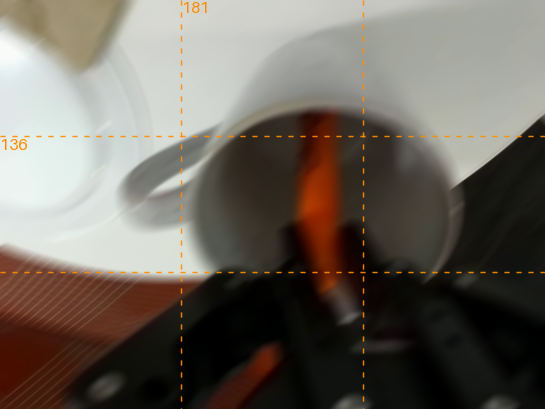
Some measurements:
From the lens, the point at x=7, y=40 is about 23 cm away.
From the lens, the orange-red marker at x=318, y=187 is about 17 cm away.
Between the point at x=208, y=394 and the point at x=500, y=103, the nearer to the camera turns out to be the point at x=208, y=394.
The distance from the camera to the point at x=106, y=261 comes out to 32 cm.
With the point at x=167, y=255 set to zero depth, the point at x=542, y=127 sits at 68 cm.
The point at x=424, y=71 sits 23 cm from the camera.
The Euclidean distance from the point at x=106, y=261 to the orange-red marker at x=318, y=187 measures 22 cm.
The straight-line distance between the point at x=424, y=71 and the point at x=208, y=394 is 20 cm.
